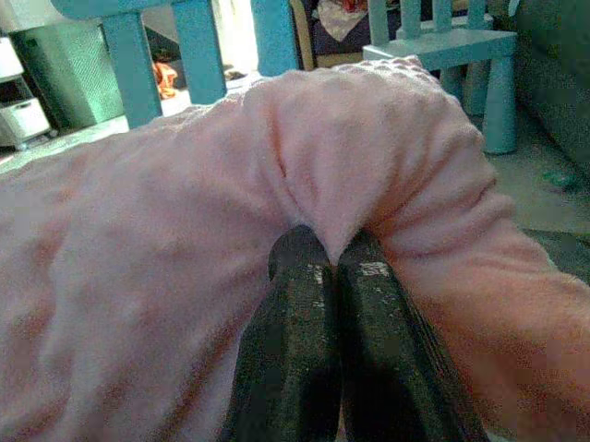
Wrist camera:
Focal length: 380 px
which farther the surface at [118, 171] vs the surface at [124, 257]: surface at [118, 171]
farther of the surface at [540, 286] and the surface at [525, 28]: surface at [525, 28]
camera depth of the surface at [191, 229] (centimetres): 10.4
line length the surface at [306, 256] to the surface at [124, 257] (centimetres): 5.1
lens-to-surface at [319, 171] distance (centimetres): 10.1
the surface at [306, 256] camera depth (centimetres): 8.4
